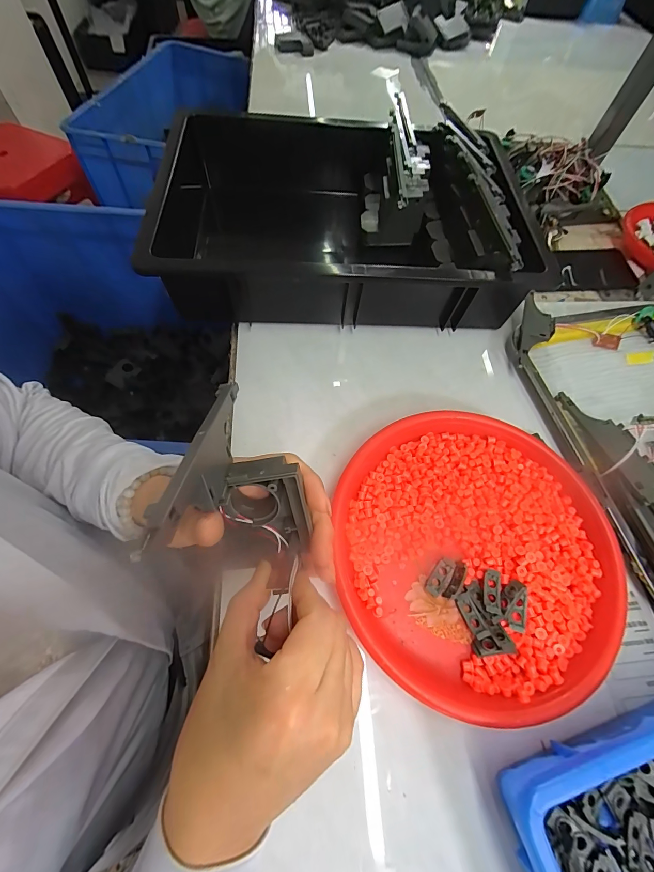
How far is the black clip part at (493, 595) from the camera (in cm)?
29.7
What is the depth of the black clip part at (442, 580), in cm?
30.5
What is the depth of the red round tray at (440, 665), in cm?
31.2
